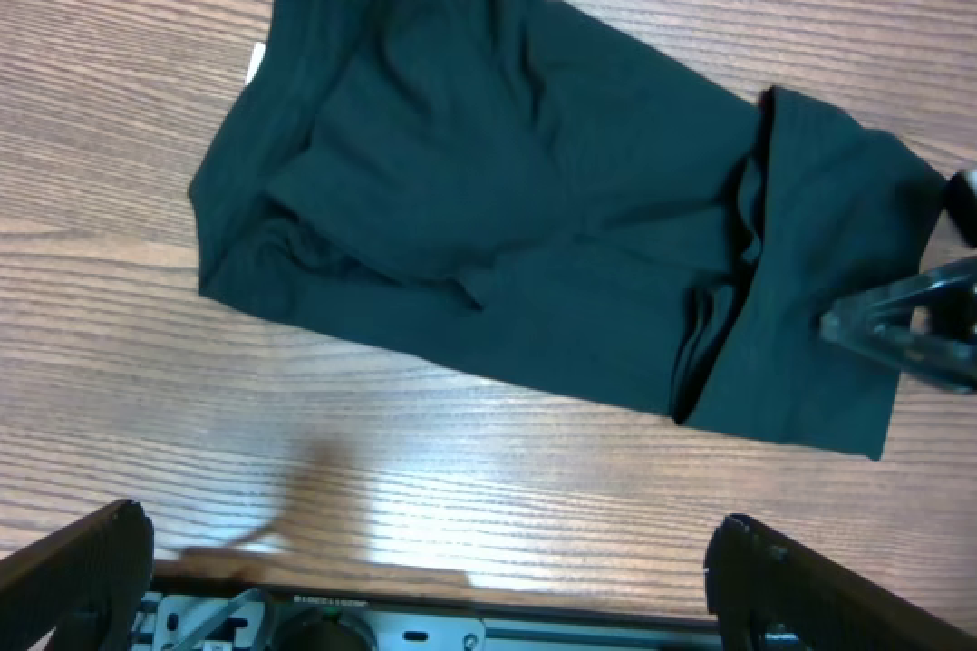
What tool-frame translation puts the tip on the small white label at (260,46) in millimetres? Format: JSON Use signs: + is right and up and forward. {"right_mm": -103, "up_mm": 68, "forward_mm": 312}
Left or right: which way must the jaws travel to line up with the black fabric at (493,196)? Format: JSON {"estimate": "right"}
